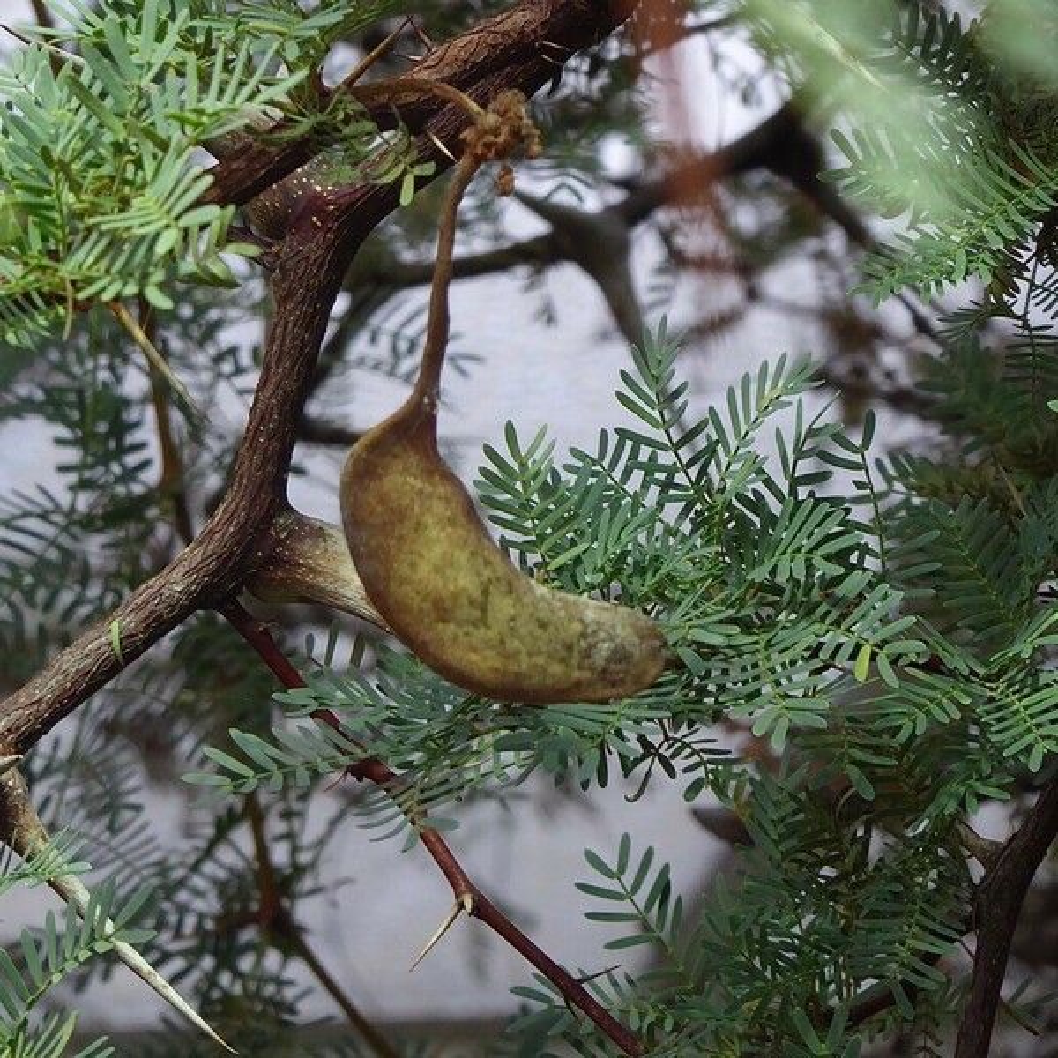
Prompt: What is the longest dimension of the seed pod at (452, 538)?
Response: That's around 0.070 meters.

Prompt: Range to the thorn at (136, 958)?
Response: About 0.352 meters.

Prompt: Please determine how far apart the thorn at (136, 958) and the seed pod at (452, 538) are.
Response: Around 0.090 meters.

